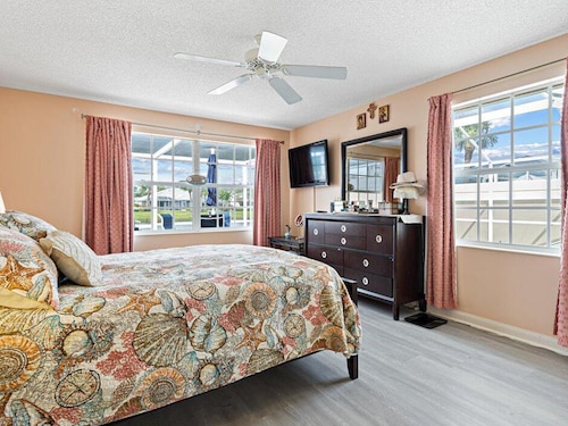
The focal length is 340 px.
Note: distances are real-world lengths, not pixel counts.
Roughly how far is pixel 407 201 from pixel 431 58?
1.49 meters

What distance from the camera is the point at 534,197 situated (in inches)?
113

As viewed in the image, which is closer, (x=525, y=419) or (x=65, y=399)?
(x=65, y=399)

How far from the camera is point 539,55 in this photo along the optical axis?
8.88ft

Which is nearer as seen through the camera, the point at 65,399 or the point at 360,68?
the point at 65,399

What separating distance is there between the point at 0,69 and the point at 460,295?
507cm

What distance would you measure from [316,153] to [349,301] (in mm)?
3181

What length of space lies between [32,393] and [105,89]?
3527 mm

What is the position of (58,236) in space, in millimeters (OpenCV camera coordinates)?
(-1243, 135, 1951)

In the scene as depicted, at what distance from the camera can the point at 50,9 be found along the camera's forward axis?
245 cm

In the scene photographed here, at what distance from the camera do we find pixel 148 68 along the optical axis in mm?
3387

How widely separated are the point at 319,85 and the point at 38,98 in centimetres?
325

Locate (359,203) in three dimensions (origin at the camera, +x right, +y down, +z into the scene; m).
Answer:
(1.01, -0.12, 4.41)

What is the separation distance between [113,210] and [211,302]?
317 centimetres

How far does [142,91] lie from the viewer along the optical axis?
4.03 metres

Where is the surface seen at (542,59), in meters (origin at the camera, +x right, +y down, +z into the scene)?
(2.14, -1.27, 2.69)

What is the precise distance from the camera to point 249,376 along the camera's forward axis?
2.08 metres

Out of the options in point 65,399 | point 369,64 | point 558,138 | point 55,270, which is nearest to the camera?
point 65,399

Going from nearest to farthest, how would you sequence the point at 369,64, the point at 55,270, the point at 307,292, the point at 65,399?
the point at 65,399 < the point at 55,270 < the point at 307,292 < the point at 369,64

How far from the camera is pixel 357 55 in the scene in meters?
3.01

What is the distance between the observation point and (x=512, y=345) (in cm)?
269

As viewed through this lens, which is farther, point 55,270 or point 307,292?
point 307,292

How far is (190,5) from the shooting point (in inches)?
92.0
